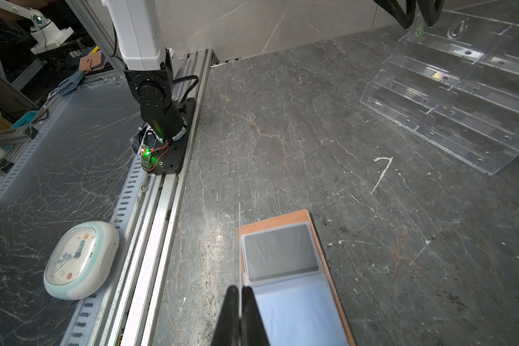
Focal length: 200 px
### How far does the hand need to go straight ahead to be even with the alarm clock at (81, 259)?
15cm

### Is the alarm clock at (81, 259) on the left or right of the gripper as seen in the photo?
left

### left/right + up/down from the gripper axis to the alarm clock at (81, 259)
left by 23cm, then down by 14cm

